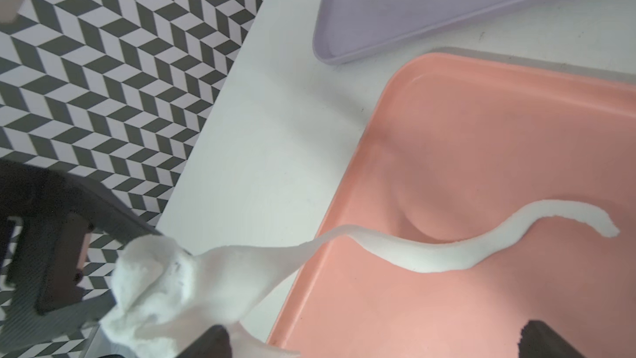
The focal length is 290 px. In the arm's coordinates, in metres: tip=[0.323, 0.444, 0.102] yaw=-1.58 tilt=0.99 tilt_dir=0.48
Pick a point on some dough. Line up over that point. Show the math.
Dough: at (438, 255)
Spot straight below the gripper: (443, 312)
Gap right in the picture: about 0.002 m
Gap up in the picture: about 0.028 m
Picture right, in the arm's axes = (cos(yaw), sin(yaw)) = (cos(-1.58), sin(-1.58)) = (-0.009, -1.000)
Picture up, in the arm's axes = (-sin(yaw), cos(yaw)) = (1.000, -0.009)
Move = gap right * picture right + gap up * picture up = 0.002 * (-0.009, -1.000) + 0.028 * (1.000, -0.009) = (0.028, -0.002) m
Goal = tip + move = (0.323, 0.444) + (0.028, -0.002) = (0.351, 0.442) m
Length of the move = sqrt(0.028^2 + (-0.002)^2) = 0.028 m
Lined up before the move (within 0.02 m)? 0.028 >= 0.02, so no
